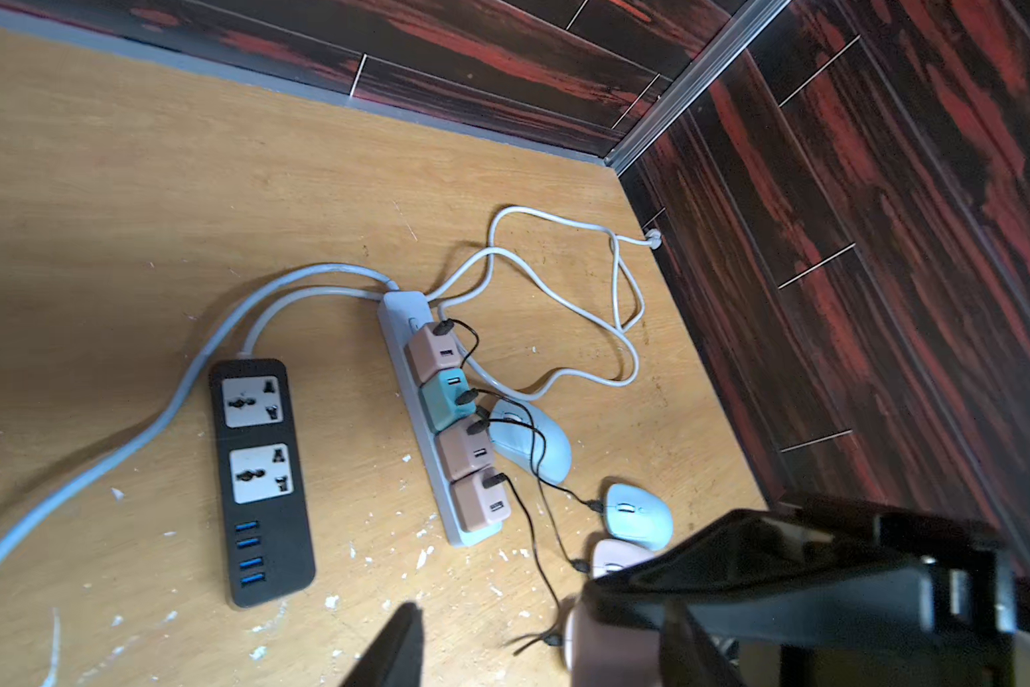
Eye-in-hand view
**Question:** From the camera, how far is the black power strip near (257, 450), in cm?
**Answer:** 31.1 centimeters

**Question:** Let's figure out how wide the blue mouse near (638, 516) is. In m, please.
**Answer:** 0.056 meters

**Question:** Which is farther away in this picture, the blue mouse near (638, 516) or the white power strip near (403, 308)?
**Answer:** the blue mouse

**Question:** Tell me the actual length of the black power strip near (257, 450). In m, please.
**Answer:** 0.156 meters

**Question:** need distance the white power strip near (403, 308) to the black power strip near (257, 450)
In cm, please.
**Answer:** 17.3 centimeters

